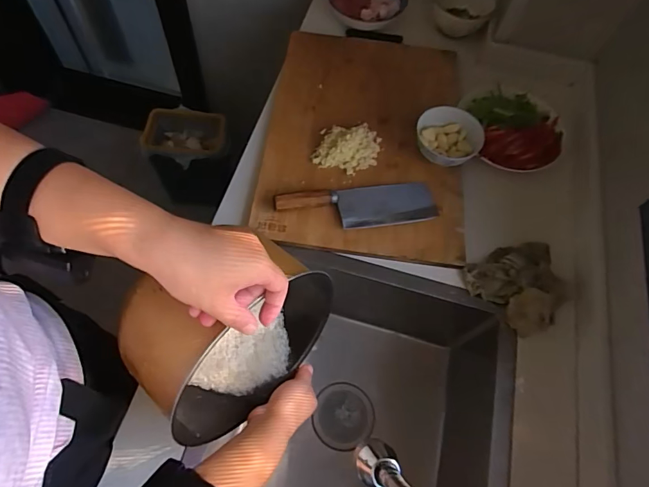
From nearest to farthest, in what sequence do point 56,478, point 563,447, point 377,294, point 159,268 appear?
point 159,268
point 56,478
point 563,447
point 377,294

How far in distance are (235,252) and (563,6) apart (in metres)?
0.781

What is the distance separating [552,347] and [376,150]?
0.412 m

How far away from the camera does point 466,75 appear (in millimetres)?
908

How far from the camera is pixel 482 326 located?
2.271 feet

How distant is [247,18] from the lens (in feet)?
4.107

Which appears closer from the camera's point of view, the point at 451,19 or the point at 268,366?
the point at 268,366

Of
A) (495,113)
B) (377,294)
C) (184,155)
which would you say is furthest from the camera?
(184,155)

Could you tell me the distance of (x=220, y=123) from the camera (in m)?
1.389

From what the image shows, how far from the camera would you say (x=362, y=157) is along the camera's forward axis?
2.398 feet

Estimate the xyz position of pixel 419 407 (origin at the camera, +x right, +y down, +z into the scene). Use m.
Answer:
(0.198, 0.344, 0.895)

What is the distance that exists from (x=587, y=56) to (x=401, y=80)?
34.1 centimetres

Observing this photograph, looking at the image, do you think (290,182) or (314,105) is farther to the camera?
(314,105)

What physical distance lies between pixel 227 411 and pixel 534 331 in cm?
45.0

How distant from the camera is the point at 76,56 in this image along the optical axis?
5.341 ft

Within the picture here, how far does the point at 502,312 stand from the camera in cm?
65.3

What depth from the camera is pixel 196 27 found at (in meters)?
1.318

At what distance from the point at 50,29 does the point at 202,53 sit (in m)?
0.671

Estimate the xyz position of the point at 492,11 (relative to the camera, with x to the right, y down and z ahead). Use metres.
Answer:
(0.334, -0.462, 0.856)

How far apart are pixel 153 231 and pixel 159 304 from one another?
0.374 feet

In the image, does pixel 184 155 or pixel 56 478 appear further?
pixel 184 155

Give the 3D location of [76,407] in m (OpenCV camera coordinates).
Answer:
(-0.242, 0.159, 0.400)

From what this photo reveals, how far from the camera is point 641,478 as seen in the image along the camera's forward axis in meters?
0.504
